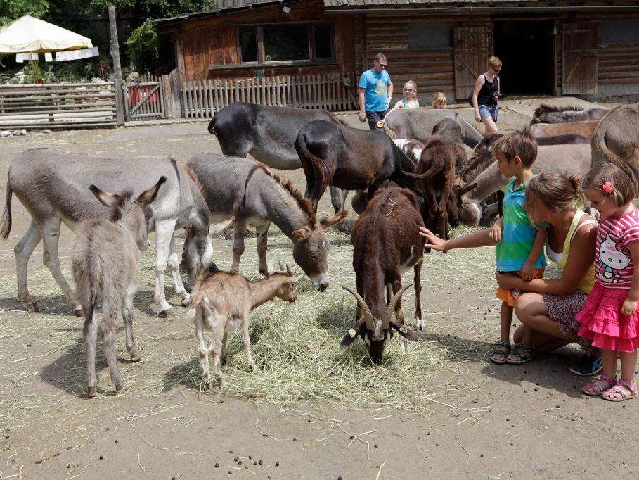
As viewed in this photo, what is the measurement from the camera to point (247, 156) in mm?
11459

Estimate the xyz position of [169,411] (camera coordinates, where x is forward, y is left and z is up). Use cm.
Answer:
(471, 102, -116)

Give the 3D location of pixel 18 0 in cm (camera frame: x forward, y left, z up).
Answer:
(2733, 1182, 940)

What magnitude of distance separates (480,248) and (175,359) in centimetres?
464

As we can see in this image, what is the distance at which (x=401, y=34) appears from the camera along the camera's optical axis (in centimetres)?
2077

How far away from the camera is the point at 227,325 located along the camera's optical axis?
4988 mm

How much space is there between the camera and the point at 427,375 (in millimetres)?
5082

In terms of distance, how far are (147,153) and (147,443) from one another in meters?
11.6

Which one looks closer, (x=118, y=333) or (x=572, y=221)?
(x=572, y=221)

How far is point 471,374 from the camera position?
5137 mm

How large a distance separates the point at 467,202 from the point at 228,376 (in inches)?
221

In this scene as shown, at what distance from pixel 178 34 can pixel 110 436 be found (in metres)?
17.7

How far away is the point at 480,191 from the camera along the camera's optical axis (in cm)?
967

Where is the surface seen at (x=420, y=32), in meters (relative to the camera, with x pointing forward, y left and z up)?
(21.06, -3.08, 6.33)

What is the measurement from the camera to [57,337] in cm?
621

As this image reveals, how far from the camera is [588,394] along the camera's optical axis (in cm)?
468

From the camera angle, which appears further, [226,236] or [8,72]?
[8,72]

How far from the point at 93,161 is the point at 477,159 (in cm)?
529

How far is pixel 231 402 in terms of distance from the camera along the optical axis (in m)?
4.79

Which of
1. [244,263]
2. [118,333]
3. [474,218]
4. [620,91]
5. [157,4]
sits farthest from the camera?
[157,4]

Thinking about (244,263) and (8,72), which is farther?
(8,72)

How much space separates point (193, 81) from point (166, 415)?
1693 cm

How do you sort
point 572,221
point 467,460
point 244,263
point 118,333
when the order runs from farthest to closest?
point 244,263 > point 118,333 > point 572,221 > point 467,460
